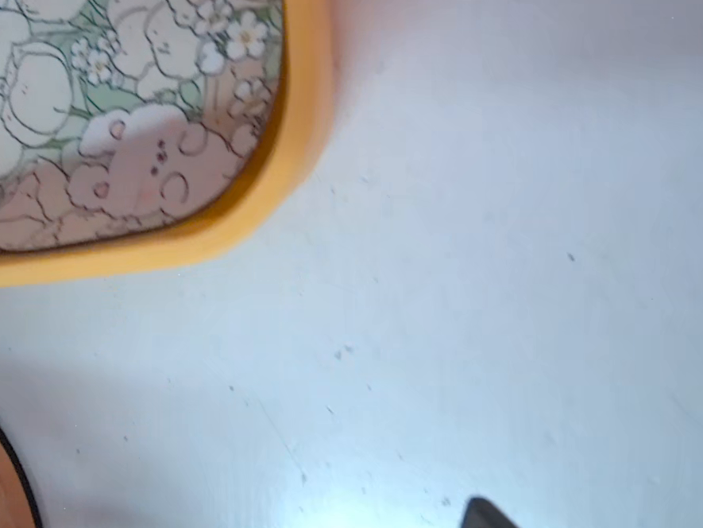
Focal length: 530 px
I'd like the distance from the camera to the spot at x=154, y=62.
20.4 centimeters
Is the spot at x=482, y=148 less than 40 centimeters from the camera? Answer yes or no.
yes
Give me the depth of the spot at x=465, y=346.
21.2 centimeters
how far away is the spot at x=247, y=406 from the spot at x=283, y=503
4.2 centimeters
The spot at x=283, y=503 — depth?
24.2 centimeters
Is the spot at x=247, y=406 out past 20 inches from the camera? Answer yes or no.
no
